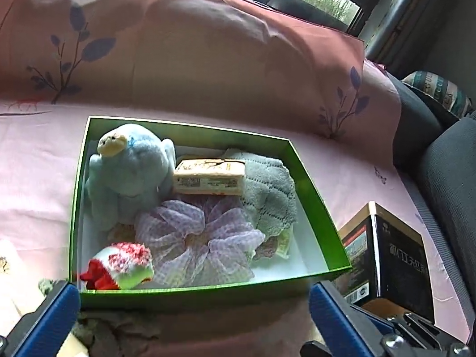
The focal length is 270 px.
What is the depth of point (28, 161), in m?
0.297
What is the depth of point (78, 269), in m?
0.227
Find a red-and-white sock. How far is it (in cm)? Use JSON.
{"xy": [118, 264], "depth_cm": 19.4}
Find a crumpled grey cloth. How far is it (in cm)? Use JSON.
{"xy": [112, 338], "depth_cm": 19.0}
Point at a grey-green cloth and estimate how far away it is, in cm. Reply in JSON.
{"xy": [270, 193], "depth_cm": 31.2}
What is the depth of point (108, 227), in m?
0.259
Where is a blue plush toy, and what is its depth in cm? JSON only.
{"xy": [129, 172], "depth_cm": 23.8}
